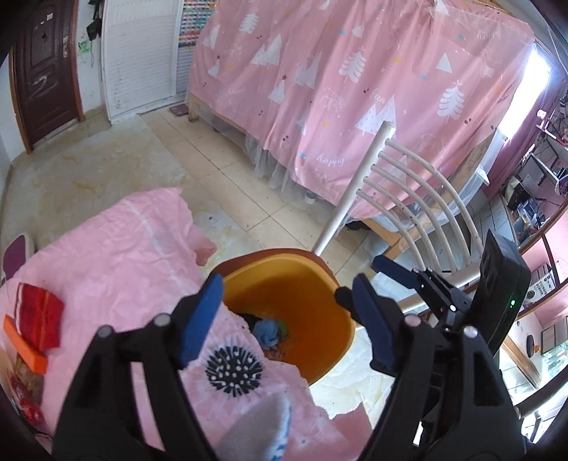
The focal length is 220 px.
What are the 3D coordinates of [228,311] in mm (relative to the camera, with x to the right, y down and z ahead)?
(-60, 88, 204)

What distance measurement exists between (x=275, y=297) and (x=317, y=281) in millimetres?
153

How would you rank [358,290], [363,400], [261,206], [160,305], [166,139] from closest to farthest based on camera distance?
1. [358,290]
2. [160,305]
3. [363,400]
4. [261,206]
5. [166,139]

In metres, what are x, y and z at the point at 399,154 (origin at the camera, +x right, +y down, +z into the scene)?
(0.509, -0.316, 0.862)

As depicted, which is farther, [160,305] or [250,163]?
[250,163]

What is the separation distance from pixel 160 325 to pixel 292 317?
468mm

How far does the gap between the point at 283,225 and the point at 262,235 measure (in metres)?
0.141

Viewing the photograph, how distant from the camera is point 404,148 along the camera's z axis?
38.0 cm

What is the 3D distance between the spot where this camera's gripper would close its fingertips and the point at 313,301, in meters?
0.313

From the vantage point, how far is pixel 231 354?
0.165 metres

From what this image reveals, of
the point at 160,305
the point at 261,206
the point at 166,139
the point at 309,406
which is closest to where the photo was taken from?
the point at 309,406

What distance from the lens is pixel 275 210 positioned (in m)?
1.300

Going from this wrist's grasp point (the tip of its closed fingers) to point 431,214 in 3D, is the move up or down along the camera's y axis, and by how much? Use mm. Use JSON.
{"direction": "up", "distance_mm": 55}

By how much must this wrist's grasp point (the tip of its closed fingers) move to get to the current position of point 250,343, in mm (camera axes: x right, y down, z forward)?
(-35, 80, 56)

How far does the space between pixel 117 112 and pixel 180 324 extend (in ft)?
7.885

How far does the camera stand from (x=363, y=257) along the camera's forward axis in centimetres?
124.2

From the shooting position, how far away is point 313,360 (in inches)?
13.87

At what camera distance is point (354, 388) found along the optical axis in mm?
756

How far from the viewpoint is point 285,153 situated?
1.167 meters

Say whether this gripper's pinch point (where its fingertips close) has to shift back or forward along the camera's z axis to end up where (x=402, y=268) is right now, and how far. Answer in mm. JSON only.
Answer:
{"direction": "forward", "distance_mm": 74}

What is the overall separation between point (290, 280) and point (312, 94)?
0.934m

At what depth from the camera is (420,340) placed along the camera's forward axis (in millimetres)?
59

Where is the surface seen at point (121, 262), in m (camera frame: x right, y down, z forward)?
(-0.171, 0.040, 0.176)

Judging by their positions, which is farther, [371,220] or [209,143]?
[209,143]

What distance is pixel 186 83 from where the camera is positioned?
183.7cm

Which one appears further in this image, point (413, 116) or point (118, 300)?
point (413, 116)

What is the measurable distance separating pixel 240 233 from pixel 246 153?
0.591m
